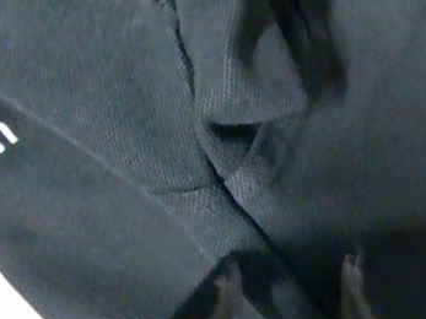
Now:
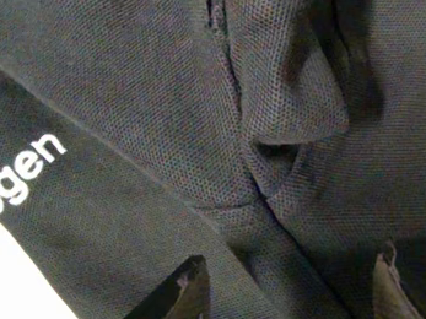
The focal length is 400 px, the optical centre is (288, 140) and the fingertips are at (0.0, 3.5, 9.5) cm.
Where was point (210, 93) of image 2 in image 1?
[161, 73]
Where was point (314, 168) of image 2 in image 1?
[274, 149]
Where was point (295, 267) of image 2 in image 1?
[260, 252]
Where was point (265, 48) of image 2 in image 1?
[215, 22]
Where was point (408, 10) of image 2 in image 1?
out of view
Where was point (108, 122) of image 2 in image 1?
[54, 105]
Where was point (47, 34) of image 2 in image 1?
out of view
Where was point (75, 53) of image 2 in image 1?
[16, 34]
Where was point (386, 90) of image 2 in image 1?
[348, 67]
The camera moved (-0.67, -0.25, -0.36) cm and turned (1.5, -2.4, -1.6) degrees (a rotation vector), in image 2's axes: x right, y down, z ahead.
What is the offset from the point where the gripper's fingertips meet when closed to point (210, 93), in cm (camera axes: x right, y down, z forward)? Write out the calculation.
Same point in image 1: (161, 73)
Lens distortion: small
Without the rotation = (161, 73) rotated by (-1.5, 2.4, 1.6) degrees = (181, 81)
Parallax in x = 181 − 210 = -29 px
Pixels from centre = 181 − 288 = -107 px
Depth = (focal length × move right − pixels from centre × move ahead) / parallax = (400 × (-0.67) − (-107) × (-0.36)) / (-29) = (-268 − 38.52) / (-29) = -306.52 / (-29) = 10.6 cm
Right of the camera = (x − centre x) × depth / focal length = (210 − 288) × 10.6 / 400 = -2.1 cm
Down from the camera = (y − centre y) × depth / focal length = (93 − 140) × 10.6 / 400 = -1.2 cm
Offset = (right, down, depth) − fingertips = (-2.1, -1.2, 10.6) − (0.0, 3.5, 9.5) = (-2.1, -4.7, 1.1) cm
Between the fingers? no
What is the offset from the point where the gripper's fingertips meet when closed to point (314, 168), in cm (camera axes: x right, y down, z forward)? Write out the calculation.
Same point in image 1: (274, 149)
Lens distortion: small
Without the rotation = (274, 149) rotated by (-1.5, 2.4, 1.6) degrees = (290, 159)
Parallax in x = 290 − 314 = -24 px
Pixels from centre = 290 − 288 = 2 px
Depth = (focal length × move right − pixels from centre × move ahead) / parallax = (400 × (-0.67) − 2 × (-0.36)) / (-24) = (-268 − (-0.72)) / (-24) = -267.28 / (-24) = 11.1 cm
Right of the camera = (x − centre x) × depth / focal length = (314 − 288) × 11.1 / 400 = 0.7 cm
Down from the camera = (y − centre y) × depth / focal length = (168 − 140) × 11.1 / 400 = 0.8 cm
Offset = (right, down, depth) − fingertips = (0.7, 0.8, 11.1) − (0.0, 3.5, 9.5) = (0.7, -2.7, 1.6) cm
Between the fingers? no
